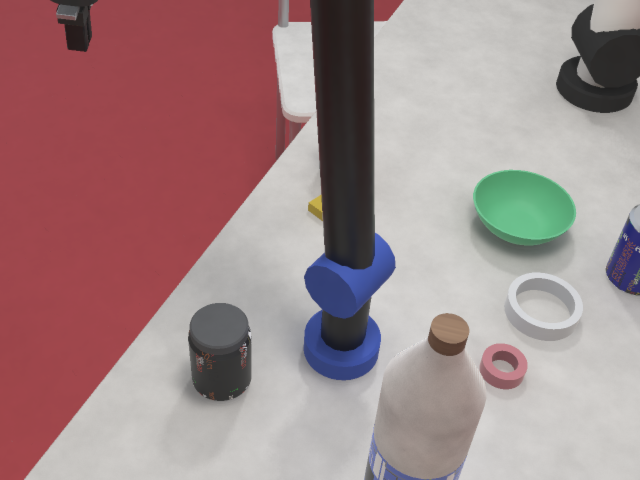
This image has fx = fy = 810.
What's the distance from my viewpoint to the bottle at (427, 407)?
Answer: Around 25.4 in
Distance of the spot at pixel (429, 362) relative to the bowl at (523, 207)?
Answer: Around 23.9 in
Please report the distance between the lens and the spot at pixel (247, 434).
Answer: Around 35.5 in
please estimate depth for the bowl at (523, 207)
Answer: Around 46.8 in
